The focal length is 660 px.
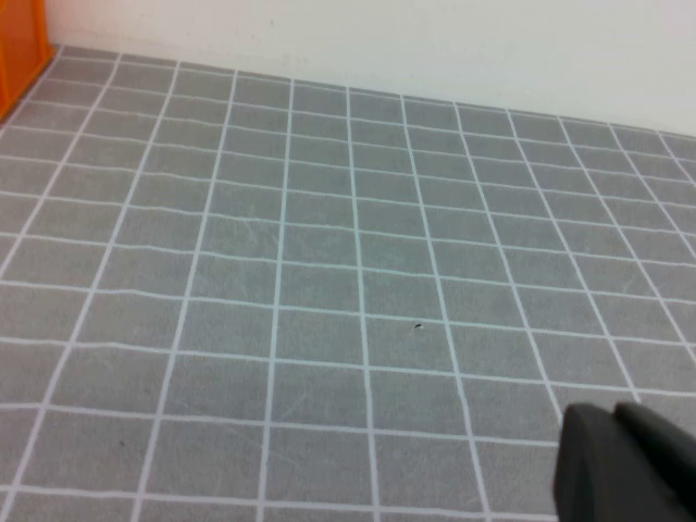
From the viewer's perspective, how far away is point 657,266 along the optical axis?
18.58 inches

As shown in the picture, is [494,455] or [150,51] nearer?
[494,455]

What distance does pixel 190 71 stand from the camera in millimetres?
574

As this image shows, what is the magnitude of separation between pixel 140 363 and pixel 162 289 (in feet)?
0.179

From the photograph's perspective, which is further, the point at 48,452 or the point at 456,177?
the point at 456,177

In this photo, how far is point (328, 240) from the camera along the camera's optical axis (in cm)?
43.1

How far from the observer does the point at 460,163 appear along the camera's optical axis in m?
0.536

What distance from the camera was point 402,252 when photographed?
0.436 m

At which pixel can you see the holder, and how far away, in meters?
[21, 50], 0.488 meters

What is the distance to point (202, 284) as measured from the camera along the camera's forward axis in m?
0.381

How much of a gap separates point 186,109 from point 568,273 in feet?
1.033

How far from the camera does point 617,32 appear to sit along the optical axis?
578 mm

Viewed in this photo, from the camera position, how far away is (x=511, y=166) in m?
0.546

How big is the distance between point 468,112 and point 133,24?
302mm

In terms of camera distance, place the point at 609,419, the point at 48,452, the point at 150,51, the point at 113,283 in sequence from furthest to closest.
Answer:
the point at 150,51
the point at 113,283
the point at 48,452
the point at 609,419

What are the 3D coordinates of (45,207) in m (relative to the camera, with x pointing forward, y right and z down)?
(0.408, -0.184, -0.042)

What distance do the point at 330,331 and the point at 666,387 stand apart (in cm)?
19.6

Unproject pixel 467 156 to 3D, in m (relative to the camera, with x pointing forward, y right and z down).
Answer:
(0.547, 0.100, -0.099)
